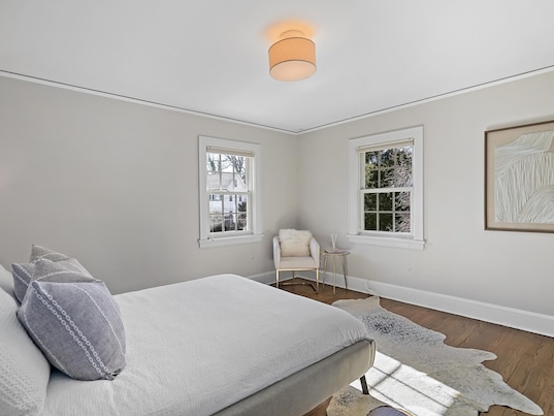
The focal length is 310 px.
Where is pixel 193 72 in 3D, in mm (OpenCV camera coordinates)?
(-776, -1246, 2804)

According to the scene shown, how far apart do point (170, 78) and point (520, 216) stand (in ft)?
12.0

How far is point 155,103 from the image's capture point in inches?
141

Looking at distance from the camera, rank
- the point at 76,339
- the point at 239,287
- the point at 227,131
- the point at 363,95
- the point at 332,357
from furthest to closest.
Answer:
1. the point at 227,131
2. the point at 363,95
3. the point at 239,287
4. the point at 332,357
5. the point at 76,339

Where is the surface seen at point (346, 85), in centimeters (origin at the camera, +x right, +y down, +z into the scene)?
(71, -127, 320)

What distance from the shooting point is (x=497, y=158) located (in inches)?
126

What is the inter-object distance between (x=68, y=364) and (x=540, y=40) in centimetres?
364

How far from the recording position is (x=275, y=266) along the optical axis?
431cm

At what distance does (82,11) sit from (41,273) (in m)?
1.63

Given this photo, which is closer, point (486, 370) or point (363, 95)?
point (486, 370)

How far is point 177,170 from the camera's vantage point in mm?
3816

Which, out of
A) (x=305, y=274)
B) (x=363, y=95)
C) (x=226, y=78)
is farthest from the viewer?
(x=305, y=274)

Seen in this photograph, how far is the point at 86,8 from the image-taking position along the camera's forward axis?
1881mm

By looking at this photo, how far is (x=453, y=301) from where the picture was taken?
11.6ft

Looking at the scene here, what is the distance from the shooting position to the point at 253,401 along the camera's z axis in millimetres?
1306

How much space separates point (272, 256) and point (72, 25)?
12.2 feet

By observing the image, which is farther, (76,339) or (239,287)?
(239,287)

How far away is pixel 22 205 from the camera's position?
109 inches

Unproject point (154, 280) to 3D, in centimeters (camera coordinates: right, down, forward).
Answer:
(-148, 87, 361)

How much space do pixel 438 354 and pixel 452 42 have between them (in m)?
2.49

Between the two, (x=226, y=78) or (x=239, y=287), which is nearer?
(x=239, y=287)

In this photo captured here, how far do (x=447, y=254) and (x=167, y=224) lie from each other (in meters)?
3.33

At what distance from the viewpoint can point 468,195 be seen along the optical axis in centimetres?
342
